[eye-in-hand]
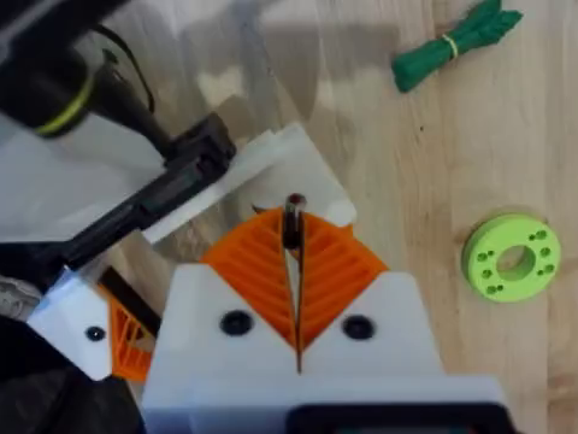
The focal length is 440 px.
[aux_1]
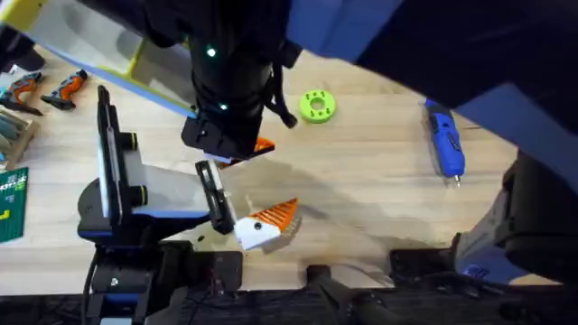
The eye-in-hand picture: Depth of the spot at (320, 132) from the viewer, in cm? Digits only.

38.3

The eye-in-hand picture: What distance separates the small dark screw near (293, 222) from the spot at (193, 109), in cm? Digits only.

22.5

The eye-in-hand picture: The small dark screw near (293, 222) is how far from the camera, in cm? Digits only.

18.3

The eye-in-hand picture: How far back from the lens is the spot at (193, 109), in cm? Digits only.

37.0

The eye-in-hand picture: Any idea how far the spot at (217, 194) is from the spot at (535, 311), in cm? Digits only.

40.9

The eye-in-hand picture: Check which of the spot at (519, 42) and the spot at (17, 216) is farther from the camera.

spot at (519, 42)

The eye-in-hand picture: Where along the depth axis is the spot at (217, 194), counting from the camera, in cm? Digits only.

19.6

